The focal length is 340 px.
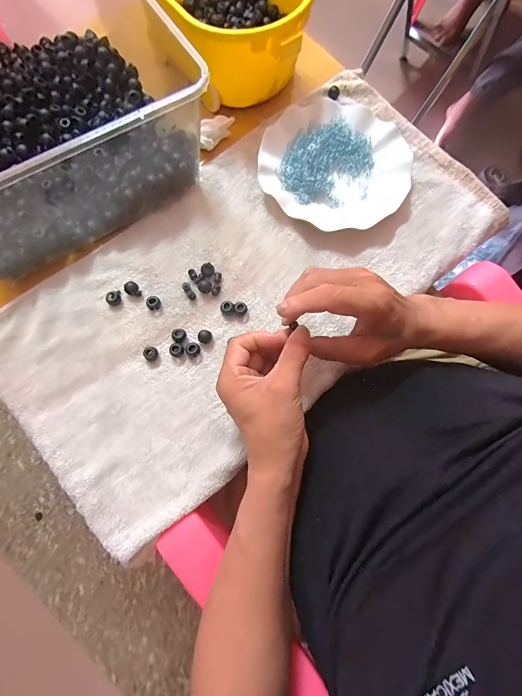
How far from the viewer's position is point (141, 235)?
40.3 centimetres

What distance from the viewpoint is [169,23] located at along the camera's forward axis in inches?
11.81

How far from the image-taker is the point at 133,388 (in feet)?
1.18

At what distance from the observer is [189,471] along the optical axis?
34.0 cm

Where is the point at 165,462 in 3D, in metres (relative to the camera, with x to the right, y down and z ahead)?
(-0.097, 0.116, 0.344)

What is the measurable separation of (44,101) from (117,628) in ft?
3.20

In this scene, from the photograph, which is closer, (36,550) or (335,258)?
(335,258)

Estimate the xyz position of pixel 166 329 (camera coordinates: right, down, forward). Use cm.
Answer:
(-10.5, -2.1, 37.9)

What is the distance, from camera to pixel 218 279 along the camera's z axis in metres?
0.39

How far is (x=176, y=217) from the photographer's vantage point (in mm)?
409

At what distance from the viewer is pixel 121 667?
2.347 feet

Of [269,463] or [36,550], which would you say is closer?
[269,463]

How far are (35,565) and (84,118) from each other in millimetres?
866

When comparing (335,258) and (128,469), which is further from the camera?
(335,258)

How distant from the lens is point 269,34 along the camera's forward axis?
0.36 metres

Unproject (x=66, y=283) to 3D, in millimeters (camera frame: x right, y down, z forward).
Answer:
(-223, -74, 387)

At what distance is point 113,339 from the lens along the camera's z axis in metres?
0.38

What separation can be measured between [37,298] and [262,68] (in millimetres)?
371

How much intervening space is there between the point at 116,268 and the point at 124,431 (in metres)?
0.19

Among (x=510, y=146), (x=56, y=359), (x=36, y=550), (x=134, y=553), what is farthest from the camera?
(x=510, y=146)

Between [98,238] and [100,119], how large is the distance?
0.15 m

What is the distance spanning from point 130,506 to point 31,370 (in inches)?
7.00

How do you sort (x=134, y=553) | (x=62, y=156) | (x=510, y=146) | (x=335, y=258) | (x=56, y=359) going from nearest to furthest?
(x=62, y=156), (x=134, y=553), (x=56, y=359), (x=335, y=258), (x=510, y=146)
